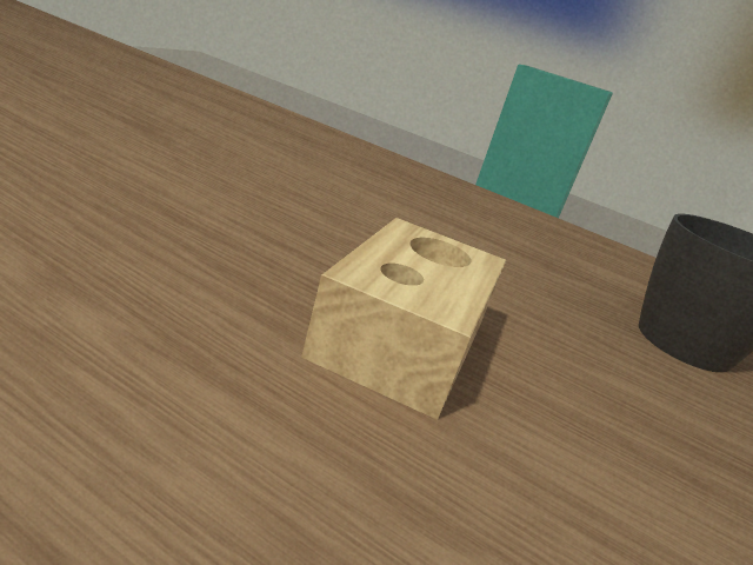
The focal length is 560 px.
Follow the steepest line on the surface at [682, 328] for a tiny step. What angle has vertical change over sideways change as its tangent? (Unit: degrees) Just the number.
77
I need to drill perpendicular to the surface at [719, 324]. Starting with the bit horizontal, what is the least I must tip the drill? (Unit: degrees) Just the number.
10
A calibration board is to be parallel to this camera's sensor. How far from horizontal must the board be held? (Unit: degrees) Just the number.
64
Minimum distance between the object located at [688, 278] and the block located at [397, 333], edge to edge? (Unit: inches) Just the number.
5
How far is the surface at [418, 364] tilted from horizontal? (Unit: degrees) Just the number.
90
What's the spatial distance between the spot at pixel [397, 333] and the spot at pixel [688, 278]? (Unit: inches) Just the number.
8
